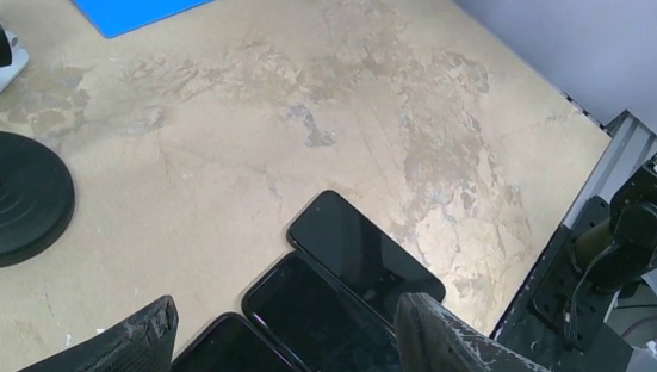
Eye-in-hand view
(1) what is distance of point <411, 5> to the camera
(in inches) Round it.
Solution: Looks like 28 inches.
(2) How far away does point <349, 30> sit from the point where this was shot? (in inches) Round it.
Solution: That's 25 inches.
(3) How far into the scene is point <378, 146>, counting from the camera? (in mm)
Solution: 542 millimeters or so.
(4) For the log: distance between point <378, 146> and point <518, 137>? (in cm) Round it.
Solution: It's about 20 centimeters.
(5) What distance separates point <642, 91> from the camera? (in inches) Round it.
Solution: The depth is 27 inches.
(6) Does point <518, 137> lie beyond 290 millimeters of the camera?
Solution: Yes
